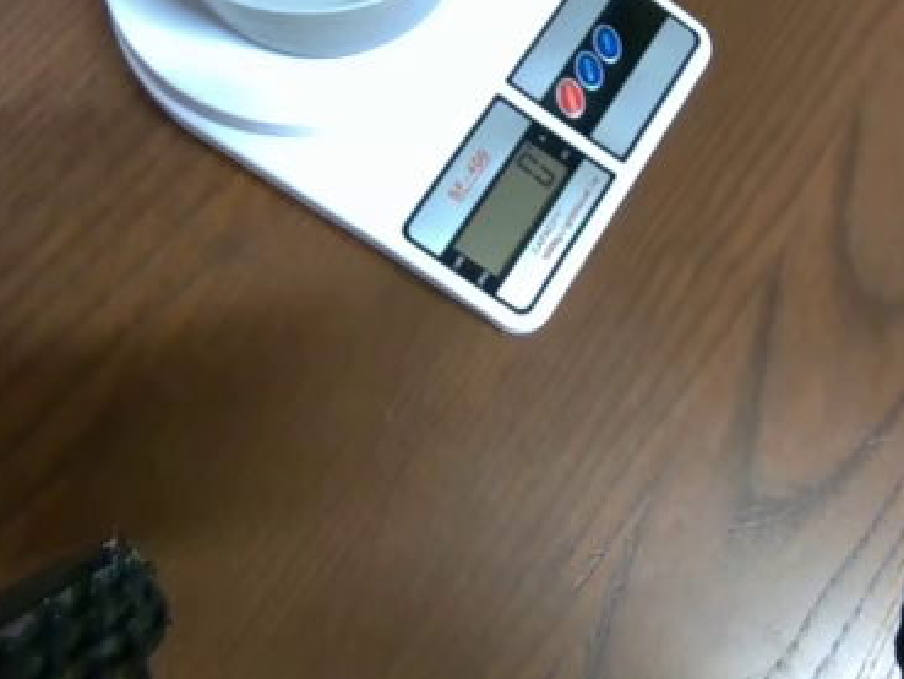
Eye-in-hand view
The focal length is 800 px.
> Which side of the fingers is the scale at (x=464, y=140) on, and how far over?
2.7 cm left
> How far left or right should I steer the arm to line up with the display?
0.9 cm left
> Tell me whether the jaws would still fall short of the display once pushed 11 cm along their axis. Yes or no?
yes
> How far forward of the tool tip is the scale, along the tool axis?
22.7 cm
